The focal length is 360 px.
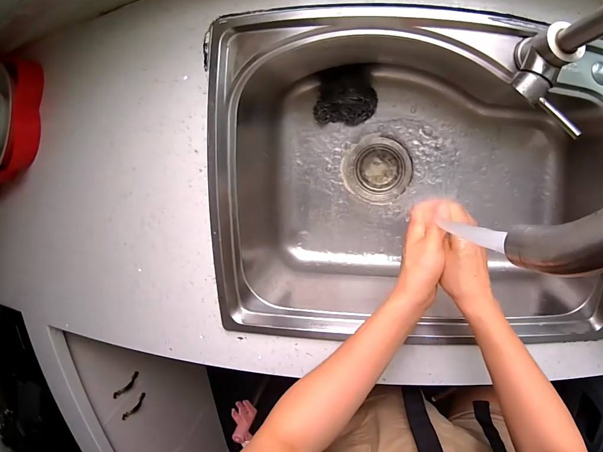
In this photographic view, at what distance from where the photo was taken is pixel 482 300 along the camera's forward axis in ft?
1.113

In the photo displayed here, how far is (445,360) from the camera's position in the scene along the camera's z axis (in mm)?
444

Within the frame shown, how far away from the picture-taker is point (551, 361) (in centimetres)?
41.0

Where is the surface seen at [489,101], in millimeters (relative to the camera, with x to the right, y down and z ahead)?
(299, -212, 515)

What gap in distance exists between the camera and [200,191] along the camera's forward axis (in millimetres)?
474

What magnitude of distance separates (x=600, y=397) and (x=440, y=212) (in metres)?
1.079

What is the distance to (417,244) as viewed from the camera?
37.0 cm

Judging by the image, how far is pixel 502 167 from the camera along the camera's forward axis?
533mm

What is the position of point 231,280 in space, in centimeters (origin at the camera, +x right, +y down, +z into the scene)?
(-9.9, 7.4, 49.6)

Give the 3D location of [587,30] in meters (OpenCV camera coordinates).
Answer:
(0.229, -0.174, 0.203)

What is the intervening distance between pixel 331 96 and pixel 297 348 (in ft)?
1.283

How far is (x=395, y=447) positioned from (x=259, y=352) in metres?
0.238

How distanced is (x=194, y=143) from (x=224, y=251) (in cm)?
15.0

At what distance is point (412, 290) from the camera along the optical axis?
35.3 cm

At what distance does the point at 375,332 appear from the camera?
0.353 m

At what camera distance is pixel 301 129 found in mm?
601
